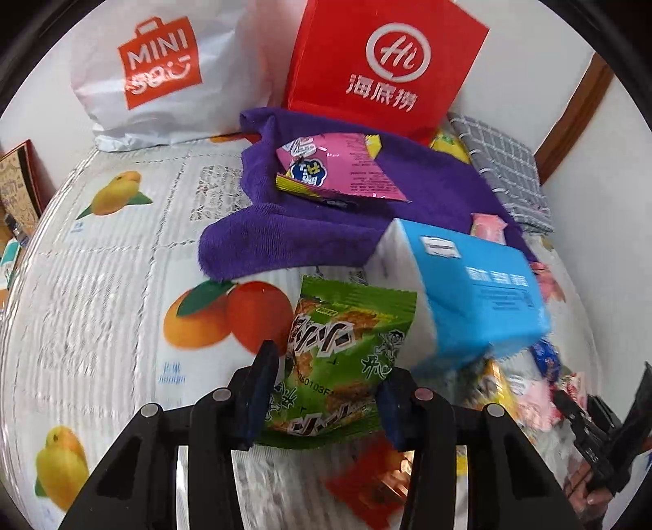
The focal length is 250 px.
The actual distance between the red packet at (367,485) and the green snack bag at (346,359) is close to 9.4 cm.
By my estimate, the purple towel at (294,237) is 14.9 cm from the camera.
The segment joining the purple towel at (294,237) and point (182,415) has a length of 11.4 cm.
Measured in 3D, the distance from the pink bag at (342,171) to the blue tissue pack at (473,294) is 12.3 cm.
Of the blue tissue pack at (473,294) and the green snack bag at (346,359), nearest the camera position is the green snack bag.
